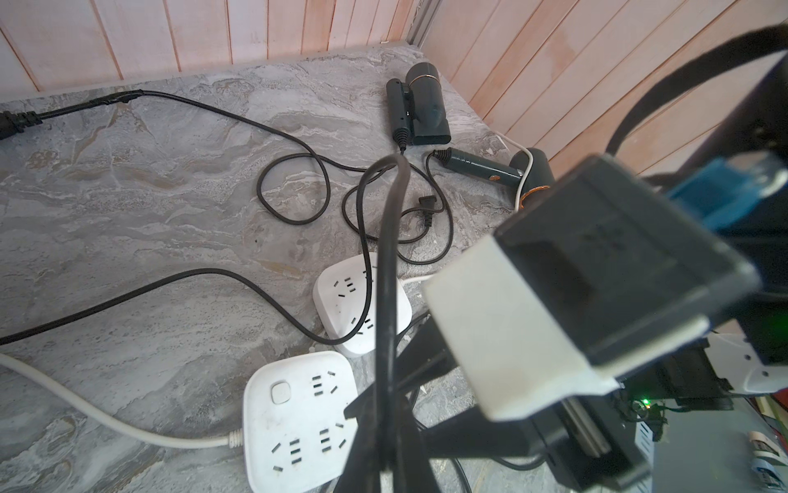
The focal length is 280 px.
- Which way should the wrist shift in the image, right or left, to go from hovering above the black plug located at (428,201) to hovering above the white square power strip located at (299,392)?
- left
- If depth is the z coordinate along the optical axis, pointing away from the lens, is the depth of the white square power strip located at (299,392) higher than that of the black plug located at (428,201)?
- no
- Suppose a lens blur is added that grows stronger with distance from the camera. Which of the white square power strip located at (299,392) or the black plug located at (428,201) would be less blurred?
- the white square power strip
- From the camera's view, the space between the white square power strip located at (299,392) and the black plug located at (428,201) lies on which side of the black plug located at (428,201), right or left?
- left
